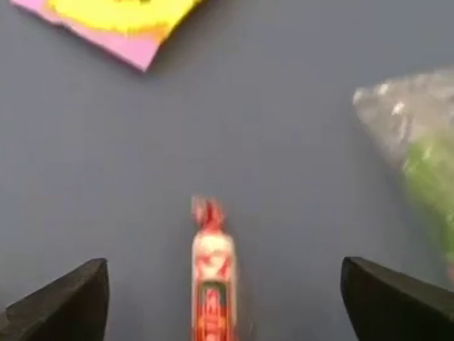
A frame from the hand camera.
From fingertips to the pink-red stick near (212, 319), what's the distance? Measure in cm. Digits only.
1.3
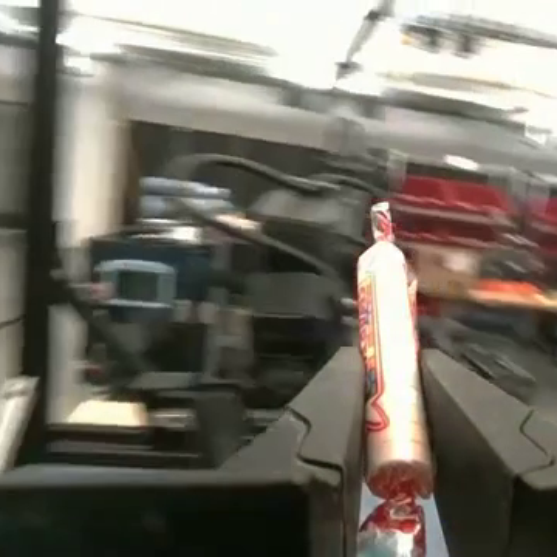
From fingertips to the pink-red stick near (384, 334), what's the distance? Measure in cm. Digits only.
0.9
